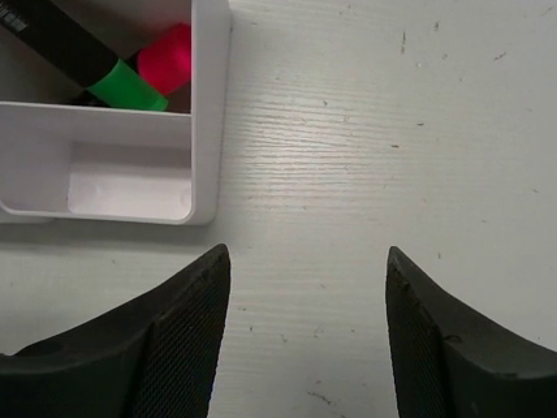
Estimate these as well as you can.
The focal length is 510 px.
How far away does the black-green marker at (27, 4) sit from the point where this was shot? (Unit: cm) 21.4 cm or so.
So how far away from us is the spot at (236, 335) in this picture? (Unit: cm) Somewhere near 31.5 cm.
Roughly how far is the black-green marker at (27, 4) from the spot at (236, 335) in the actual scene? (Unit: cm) Close to 20.4 cm.
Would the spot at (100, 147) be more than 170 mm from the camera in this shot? Yes
